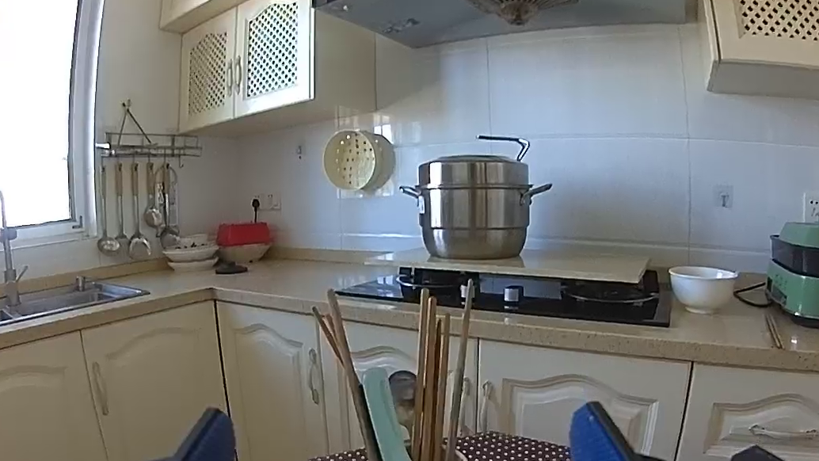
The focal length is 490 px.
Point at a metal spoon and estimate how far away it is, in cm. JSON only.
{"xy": [108, 243], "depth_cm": 160.8}
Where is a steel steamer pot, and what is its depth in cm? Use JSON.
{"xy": [473, 200], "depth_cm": 113.2}
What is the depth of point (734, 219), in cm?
114.0
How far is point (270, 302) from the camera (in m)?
1.266
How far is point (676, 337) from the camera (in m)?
0.760
